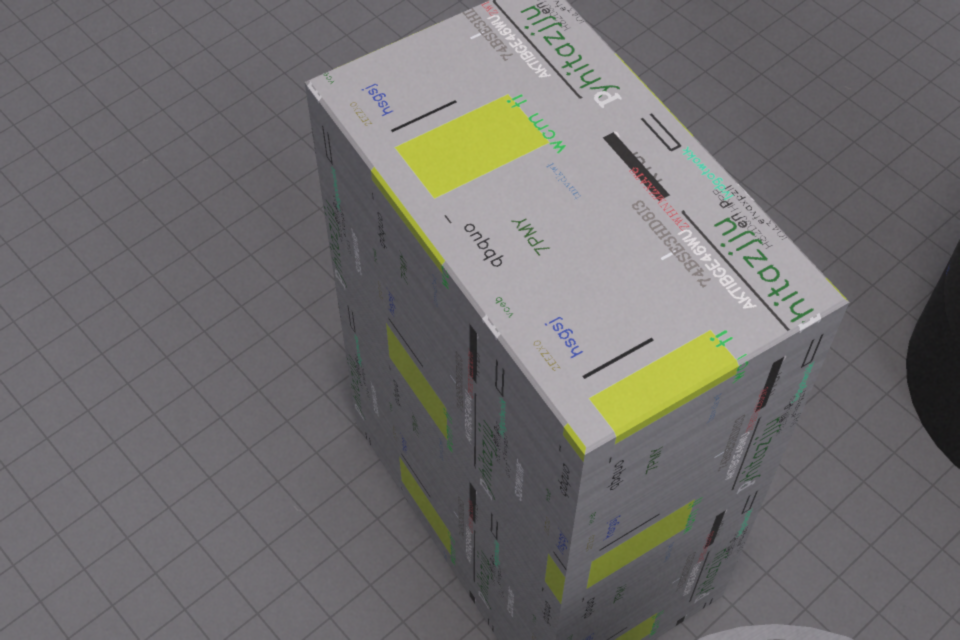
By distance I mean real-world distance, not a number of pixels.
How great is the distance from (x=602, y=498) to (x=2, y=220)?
0.274 m

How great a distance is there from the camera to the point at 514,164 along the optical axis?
263 mm

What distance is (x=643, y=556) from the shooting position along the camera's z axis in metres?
0.296

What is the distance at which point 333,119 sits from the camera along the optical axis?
270 mm

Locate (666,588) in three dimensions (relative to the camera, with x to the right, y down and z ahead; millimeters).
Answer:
(46, 67, 329)

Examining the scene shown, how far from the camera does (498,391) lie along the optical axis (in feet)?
0.840

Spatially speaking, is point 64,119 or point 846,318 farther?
point 64,119

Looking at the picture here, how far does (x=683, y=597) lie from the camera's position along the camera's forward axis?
34.6 centimetres

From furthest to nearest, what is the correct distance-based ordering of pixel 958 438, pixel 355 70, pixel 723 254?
1. pixel 958 438
2. pixel 355 70
3. pixel 723 254

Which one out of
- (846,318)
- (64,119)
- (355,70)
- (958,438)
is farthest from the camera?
(64,119)

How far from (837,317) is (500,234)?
66mm

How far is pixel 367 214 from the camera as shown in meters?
0.280

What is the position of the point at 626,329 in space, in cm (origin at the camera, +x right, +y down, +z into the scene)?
(2.7, 0.2, 24.2)

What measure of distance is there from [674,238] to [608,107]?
35 mm

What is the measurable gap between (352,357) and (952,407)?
174mm

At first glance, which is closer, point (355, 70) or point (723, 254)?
point (723, 254)

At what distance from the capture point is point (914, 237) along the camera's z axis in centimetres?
44.1

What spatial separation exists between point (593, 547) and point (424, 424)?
67 millimetres

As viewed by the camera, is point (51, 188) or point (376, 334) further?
point (51, 188)

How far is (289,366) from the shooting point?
0.412m

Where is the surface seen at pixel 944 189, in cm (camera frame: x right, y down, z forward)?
(15.9, -4.5, 45.2)

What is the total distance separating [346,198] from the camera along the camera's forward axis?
28.9 centimetres

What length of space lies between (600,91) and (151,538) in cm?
19.5
